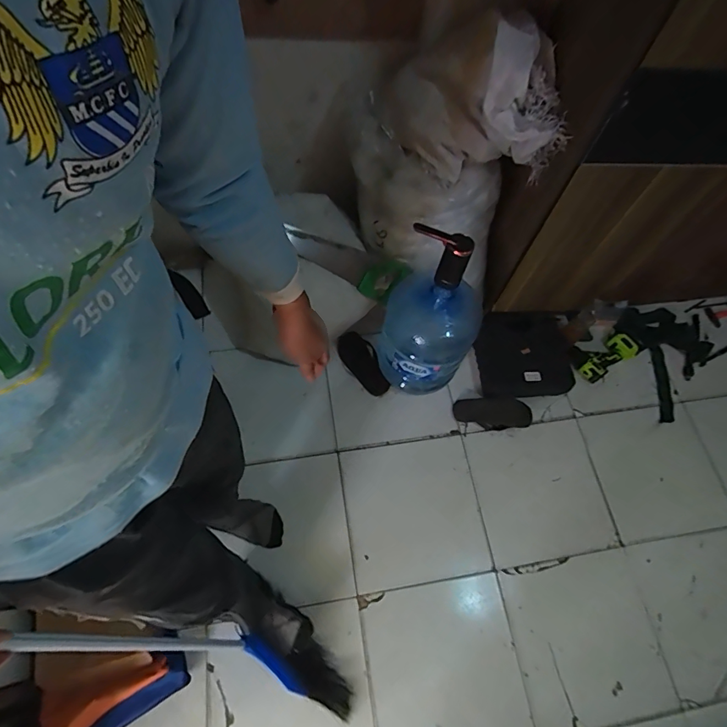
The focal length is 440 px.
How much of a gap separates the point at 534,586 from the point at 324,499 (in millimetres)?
640

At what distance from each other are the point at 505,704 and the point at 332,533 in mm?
598

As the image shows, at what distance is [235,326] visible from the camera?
4.265ft

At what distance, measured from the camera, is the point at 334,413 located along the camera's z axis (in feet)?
4.55

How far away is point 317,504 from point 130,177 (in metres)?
1.18

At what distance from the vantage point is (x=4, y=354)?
0.666 ft

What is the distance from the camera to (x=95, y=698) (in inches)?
38.34

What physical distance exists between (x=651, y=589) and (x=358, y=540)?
840 mm

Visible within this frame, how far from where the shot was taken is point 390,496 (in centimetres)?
130.9

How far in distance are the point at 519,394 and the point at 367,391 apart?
494 millimetres

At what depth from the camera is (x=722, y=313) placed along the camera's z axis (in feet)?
5.80

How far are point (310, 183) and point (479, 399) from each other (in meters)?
0.86

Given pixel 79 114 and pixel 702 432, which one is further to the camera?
pixel 702 432

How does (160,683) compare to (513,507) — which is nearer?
(160,683)

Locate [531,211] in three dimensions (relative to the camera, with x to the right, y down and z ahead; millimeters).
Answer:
(443, -399, 1156)

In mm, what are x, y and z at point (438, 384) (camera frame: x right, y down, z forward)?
(237, 66, 1393)

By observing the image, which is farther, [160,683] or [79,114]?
[160,683]

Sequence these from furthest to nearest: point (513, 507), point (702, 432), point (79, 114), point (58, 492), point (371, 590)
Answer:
point (702, 432)
point (513, 507)
point (371, 590)
point (58, 492)
point (79, 114)

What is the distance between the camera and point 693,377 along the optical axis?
5.190 feet

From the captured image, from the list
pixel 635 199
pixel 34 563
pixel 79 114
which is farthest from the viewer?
pixel 635 199

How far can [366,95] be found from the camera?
104.8 centimetres

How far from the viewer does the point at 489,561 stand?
49.05 inches

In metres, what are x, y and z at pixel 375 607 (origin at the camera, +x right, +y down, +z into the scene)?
(0.032, 0.655, 1.176)
